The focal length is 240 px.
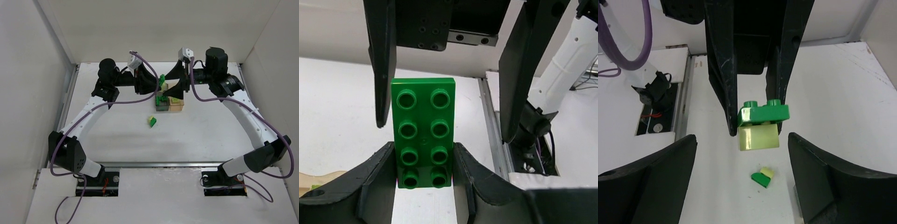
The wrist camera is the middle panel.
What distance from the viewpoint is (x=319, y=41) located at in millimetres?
750

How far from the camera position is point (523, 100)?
0.148m

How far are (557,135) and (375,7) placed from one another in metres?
0.683

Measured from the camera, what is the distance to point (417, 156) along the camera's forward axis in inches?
5.12

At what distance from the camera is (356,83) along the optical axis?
697 mm

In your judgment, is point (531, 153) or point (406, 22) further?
point (531, 153)

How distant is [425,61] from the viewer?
0.820 metres

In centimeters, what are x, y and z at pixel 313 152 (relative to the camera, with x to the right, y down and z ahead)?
(-29.9, 9.0, 51.6)

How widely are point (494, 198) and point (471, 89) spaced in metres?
0.726

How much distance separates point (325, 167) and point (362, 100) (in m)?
0.217

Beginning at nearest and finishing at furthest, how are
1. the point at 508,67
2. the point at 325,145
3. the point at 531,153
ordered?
the point at 508,67
the point at 325,145
the point at 531,153

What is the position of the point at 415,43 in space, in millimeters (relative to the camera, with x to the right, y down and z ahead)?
(-26, -53, 189)

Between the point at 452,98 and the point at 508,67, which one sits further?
the point at 508,67

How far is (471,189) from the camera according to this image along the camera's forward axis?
0.079 m

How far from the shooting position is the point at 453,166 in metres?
0.130

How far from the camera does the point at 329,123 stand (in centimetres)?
57.7

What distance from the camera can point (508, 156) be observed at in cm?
61.2

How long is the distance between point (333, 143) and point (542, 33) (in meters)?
0.526

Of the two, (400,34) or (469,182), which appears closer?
(469,182)

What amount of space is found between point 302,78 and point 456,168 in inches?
27.72

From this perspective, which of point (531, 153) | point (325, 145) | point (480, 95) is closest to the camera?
point (325, 145)

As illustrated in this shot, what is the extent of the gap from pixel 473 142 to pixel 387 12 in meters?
0.526

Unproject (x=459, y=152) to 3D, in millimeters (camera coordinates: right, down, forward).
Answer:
(5, 20, 122)
